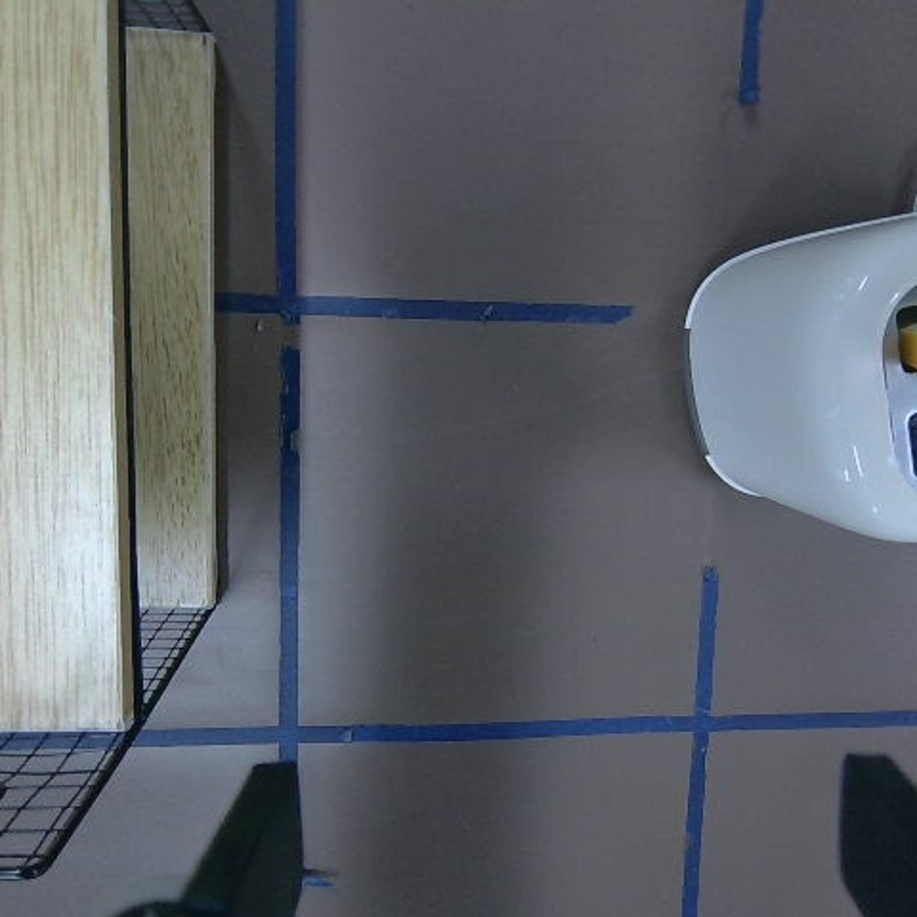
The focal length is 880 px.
Prompt: fingers to the toaster at pixel <814, 419> how far
(Unit: centimeters) Reply in plain English.
Response: The fingertips are 23.5 cm from the toaster at pixel <814, 419>.

